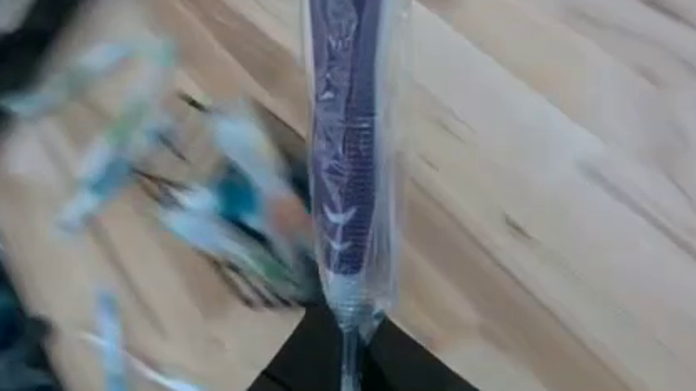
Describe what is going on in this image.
A dark gripper is at a purple item in clear wrapping above a wooden surface, with blurry packages scattered in the background.

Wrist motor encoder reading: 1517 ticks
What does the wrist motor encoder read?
1517 ticks

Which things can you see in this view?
A purple item in clear plastic wrapping, dark gripper fingers, some blurry blue and white packages, and a wooden surface.

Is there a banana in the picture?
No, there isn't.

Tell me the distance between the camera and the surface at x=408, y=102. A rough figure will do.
0.42 m

